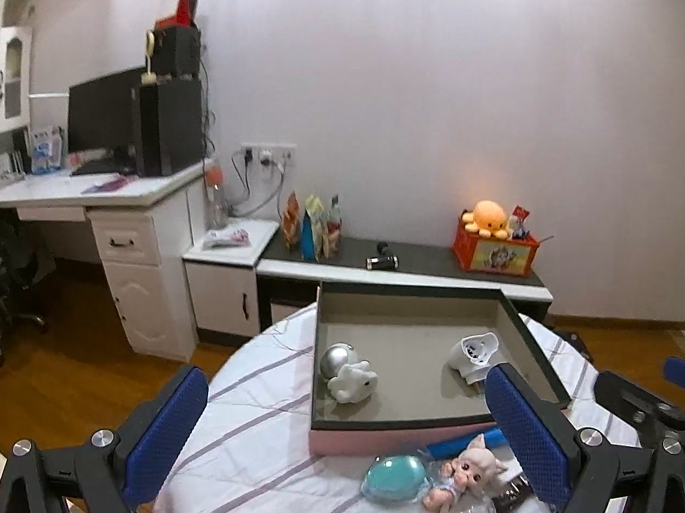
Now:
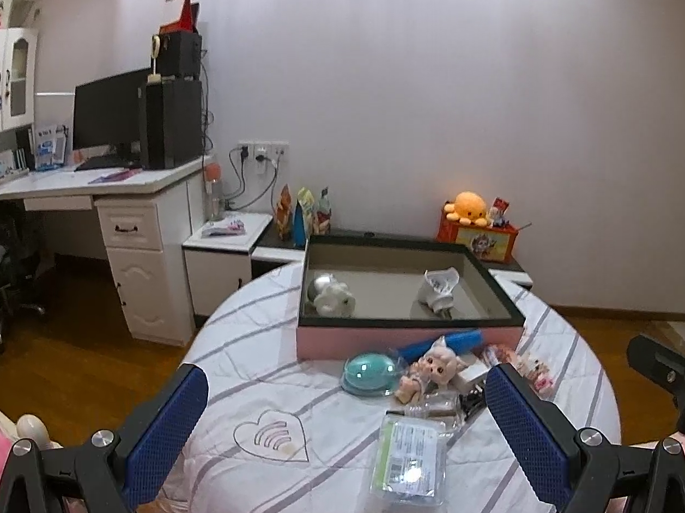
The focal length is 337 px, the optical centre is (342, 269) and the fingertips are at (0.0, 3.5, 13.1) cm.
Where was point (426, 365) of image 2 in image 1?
[462, 472]
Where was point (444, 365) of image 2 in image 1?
[482, 473]
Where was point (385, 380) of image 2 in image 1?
[412, 490]
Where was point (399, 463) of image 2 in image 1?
out of view
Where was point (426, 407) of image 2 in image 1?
out of view
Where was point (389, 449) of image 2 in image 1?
out of view
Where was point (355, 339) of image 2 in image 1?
[378, 441]
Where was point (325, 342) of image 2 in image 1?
[343, 443]
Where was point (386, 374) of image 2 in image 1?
[414, 483]
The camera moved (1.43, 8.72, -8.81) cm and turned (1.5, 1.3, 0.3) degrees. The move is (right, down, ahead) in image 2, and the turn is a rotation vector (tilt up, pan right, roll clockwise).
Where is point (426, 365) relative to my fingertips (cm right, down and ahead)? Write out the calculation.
In image 1: (462, 472)
Lens distortion: too large to triangulate
Estimated depth ≈ 31.8 cm
Right of the camera ≈ 8.4 cm
Down from the camera ≈ 9.6 cm
From the fingertips = (right, down, depth) − fingertips = (8.4, 9.6, 31.8) − (0.0, 3.5, 13.1) = (8.4, 6.1, 18.7) cm
Would closing now pinch that exact spot? no
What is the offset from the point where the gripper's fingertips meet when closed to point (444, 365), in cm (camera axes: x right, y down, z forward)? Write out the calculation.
In image 1: (482, 473)
Lens distortion: too large to triangulate
Estimated depth ≈ 32.6 cm
Right of the camera ≈ 10.5 cm
Down from the camera ≈ 10.0 cm
From the fingertips = (right, down, depth) − fingertips = (10.5, 10.0, 32.6) − (0.0, 3.5, 13.1) = (10.5, 6.5, 19.5) cm
Would closing now pinch that exact spot? no
